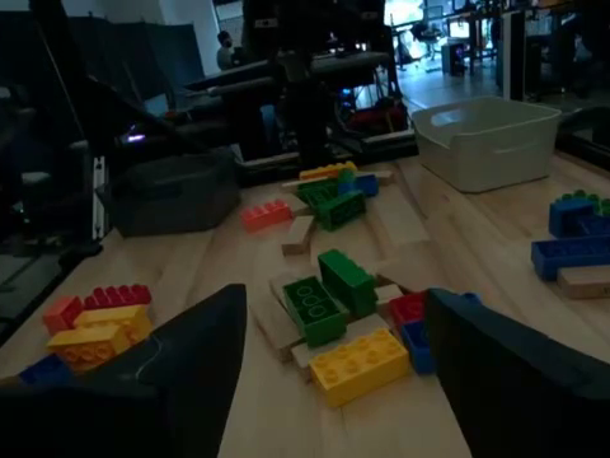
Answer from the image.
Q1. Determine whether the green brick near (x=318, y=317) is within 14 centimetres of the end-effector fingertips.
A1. No

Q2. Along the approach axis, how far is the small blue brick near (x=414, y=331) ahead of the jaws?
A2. 0.158 metres from the fingertips.

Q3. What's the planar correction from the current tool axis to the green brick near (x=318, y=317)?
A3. Move 0.002 metres to the right and 0.113 metres down.

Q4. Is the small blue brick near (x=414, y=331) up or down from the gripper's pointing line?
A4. Shift down.

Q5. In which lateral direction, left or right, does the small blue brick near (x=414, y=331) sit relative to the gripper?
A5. Right.

